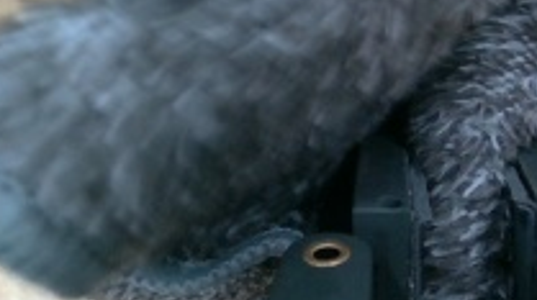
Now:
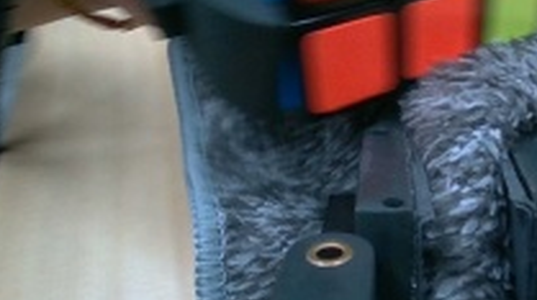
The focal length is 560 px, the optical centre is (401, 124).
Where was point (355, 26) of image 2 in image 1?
moved
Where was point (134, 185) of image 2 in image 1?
[12, 1]
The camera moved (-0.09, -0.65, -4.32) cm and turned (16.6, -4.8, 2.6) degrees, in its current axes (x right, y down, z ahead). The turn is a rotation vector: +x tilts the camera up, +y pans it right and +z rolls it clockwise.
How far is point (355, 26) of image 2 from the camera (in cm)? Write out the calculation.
In image 1: it moved, so can't triangulate
Estimated depth: about 8.9 cm
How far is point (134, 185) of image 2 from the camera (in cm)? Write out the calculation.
In image 1: (12, 1)
Lens distortion: small
With the camera's turn undone = (12, 1) rotated by (-16.6, 4.8, -2.6) degrees = (82, 183)
Shift in x = 82 - 134 = -52 px
Pixels from centre = 82 - 401 = -319 px
Depth = (focal length * move right - pixels from centre * move ahead) / shift = (560 * (-0.09) - (-319) * (-4.32)) / (-52) = (-50.4 - 1378.08) / (-52) = -1428.48 / (-52) = 27.5 cm
